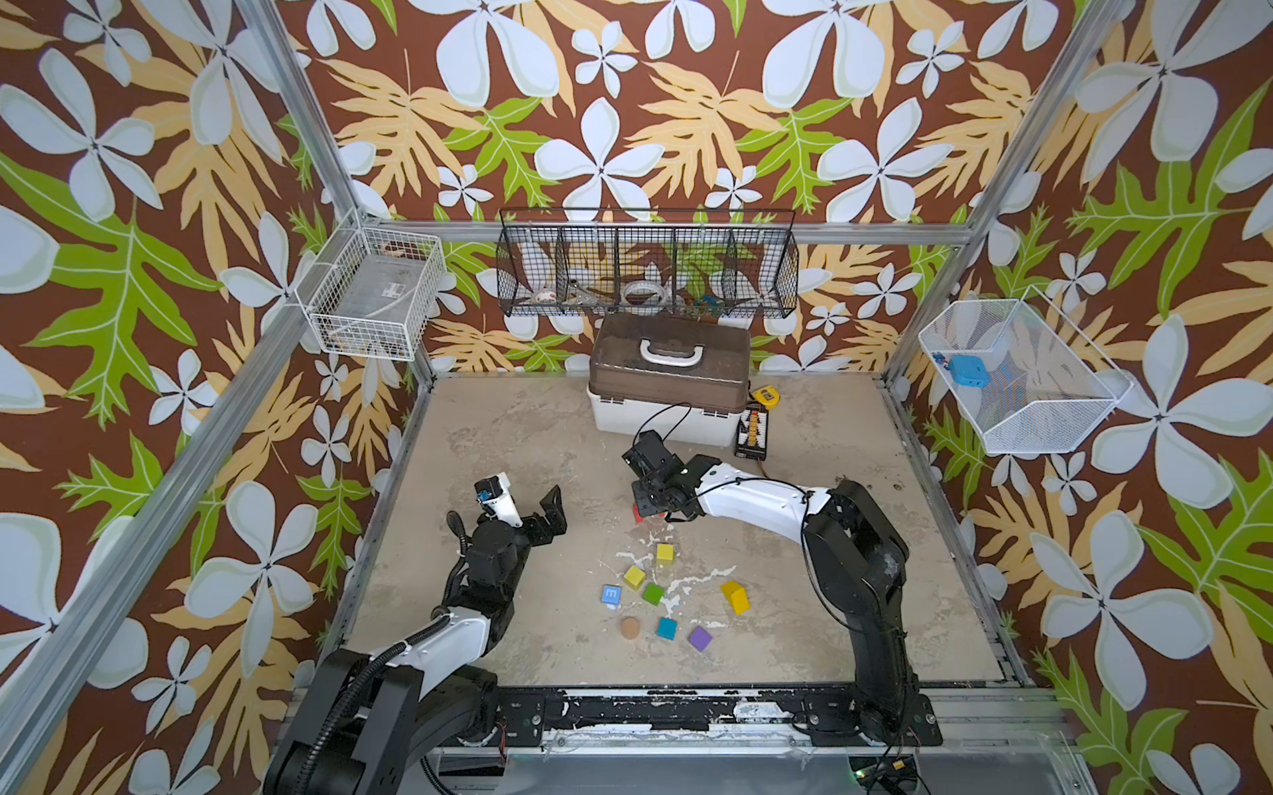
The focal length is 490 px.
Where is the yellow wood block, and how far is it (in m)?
(737, 596), 0.866 m
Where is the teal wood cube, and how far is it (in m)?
(667, 627), 0.845 m
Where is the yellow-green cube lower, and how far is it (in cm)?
(634, 578), 87.3 cm
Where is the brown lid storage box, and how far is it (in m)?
(687, 379), 0.927 m
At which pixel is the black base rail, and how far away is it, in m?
(576, 717), 0.763 m
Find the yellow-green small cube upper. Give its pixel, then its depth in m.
(666, 553), 0.909 m
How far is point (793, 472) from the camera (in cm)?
105.3
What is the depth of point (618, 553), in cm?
93.2
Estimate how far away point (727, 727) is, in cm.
75.3
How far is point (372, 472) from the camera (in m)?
1.038
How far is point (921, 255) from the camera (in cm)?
101.3
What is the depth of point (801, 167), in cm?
86.9
